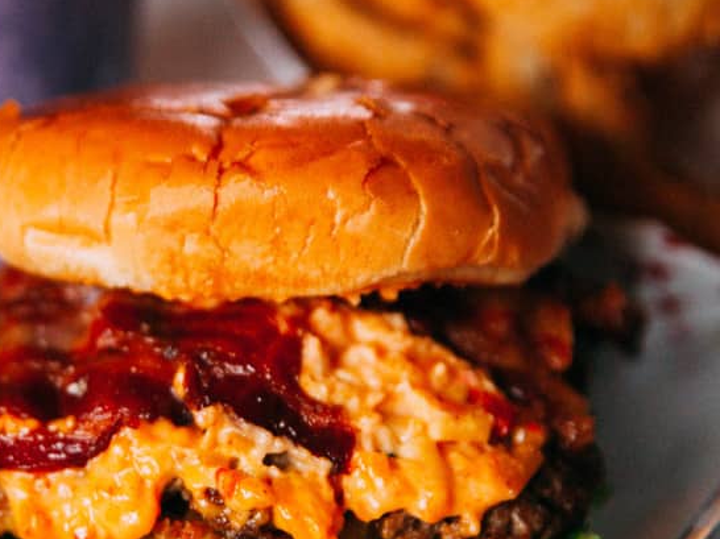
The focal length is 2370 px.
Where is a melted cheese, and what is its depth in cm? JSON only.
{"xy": [294, 486], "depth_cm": 38.8}
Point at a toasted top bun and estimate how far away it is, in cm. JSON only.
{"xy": [257, 190], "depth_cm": 39.7}
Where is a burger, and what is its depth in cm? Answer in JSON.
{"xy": [251, 407], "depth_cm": 39.5}
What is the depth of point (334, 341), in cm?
40.6
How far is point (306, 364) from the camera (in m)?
0.400
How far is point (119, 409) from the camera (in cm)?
39.8
